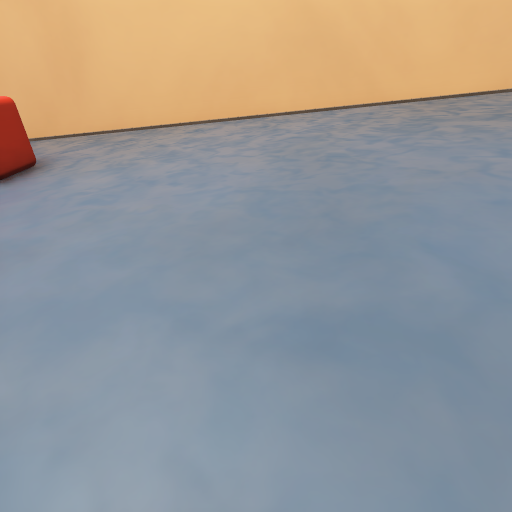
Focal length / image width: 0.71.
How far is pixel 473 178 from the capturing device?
27.5 centimetres

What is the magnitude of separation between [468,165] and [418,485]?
28.7 centimetres

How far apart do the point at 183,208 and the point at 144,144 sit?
1.113ft

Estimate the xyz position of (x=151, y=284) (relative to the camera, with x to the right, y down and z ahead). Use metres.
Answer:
(-0.053, 0.014, 0.185)

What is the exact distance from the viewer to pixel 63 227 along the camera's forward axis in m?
0.27

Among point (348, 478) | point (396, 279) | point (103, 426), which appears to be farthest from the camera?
point (396, 279)

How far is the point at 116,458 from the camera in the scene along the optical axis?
0.10m

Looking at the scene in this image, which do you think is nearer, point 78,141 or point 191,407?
point 191,407

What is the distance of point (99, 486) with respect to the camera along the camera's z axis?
95 millimetres

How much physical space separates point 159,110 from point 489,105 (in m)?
0.60

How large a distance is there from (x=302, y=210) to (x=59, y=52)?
73.7 centimetres

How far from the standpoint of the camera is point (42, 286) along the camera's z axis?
0.641ft

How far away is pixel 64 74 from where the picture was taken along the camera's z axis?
2.454 feet

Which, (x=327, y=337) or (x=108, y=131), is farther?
(x=108, y=131)

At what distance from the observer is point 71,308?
0.17 m

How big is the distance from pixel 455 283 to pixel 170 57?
0.74 metres

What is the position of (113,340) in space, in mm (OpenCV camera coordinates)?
(-57, 34, 148)

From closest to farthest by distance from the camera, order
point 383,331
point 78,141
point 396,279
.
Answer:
point 383,331, point 396,279, point 78,141

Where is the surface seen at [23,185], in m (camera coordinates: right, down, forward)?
(-0.258, -0.078, 0.409)

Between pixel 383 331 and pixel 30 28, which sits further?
pixel 30 28

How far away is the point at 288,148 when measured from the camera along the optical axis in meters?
0.44

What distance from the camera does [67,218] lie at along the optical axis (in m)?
0.29

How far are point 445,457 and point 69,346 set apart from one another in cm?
13.5
